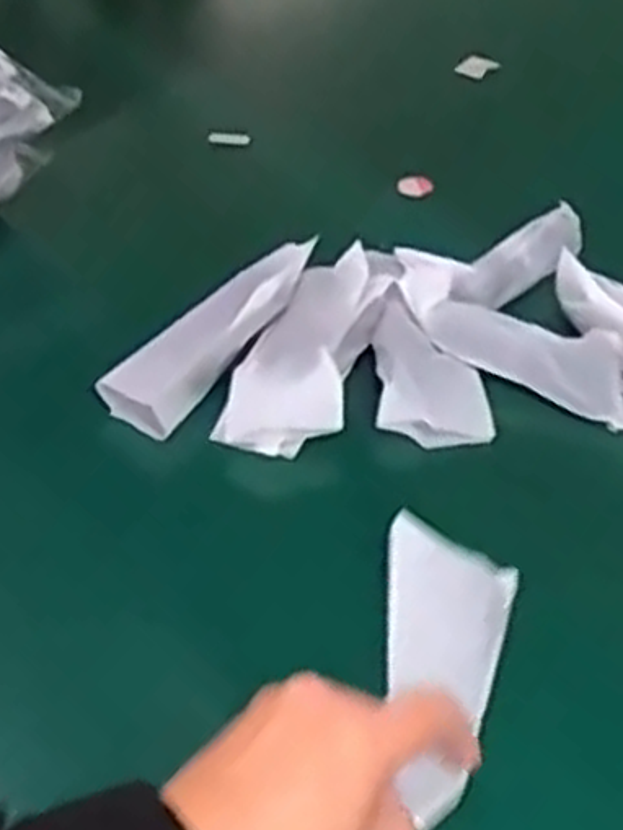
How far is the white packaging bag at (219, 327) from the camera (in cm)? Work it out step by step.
Edges: (102, 401), (316, 240)
Real size ≈ 15.5 cm
Apparent size = sqrt((316 - 102)^2 + (401 - 240)^2) = 268 px
Focal length ≈ 1150 px
Distance = focal length * real size / apparent size = 1150 * 15.5 / 268 = 66.5 cm
